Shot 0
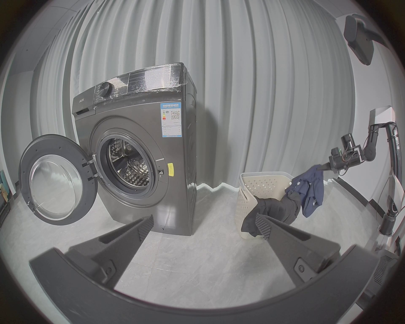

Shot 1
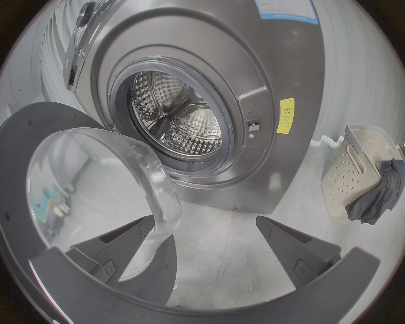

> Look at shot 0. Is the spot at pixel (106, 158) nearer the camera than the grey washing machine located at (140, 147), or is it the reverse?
The grey washing machine located at (140, 147)
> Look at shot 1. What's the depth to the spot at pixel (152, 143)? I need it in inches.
Approx. 15.0 in
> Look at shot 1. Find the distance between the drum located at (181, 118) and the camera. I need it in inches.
Approx. 21.5 in
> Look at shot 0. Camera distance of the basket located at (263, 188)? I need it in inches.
Approx. 27.5 in
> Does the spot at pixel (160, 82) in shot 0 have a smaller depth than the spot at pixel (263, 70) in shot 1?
No
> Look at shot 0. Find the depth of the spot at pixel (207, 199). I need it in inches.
Approx. 36.6 in
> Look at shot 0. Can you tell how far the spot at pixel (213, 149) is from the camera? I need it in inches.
Approx. 35.8 in
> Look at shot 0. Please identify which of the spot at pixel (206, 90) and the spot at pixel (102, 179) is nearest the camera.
The spot at pixel (102, 179)
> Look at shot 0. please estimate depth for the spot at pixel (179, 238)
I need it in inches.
Approx. 23.5 in
